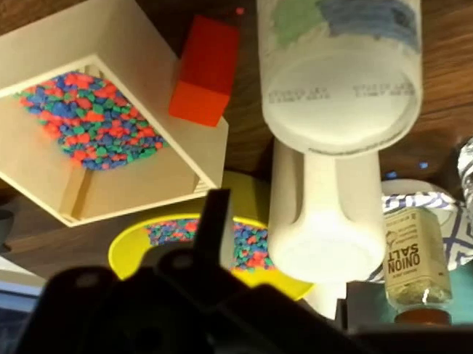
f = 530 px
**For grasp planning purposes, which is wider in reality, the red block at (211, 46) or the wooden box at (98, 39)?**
The wooden box.

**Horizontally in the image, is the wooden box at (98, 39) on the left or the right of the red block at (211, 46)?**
Left.

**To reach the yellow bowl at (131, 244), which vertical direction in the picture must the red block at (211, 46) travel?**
Down.

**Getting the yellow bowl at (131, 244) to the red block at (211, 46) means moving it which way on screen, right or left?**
Right.

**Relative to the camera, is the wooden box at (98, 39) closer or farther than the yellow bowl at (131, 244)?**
Closer.

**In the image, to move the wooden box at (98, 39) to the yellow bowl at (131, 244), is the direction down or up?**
Down.

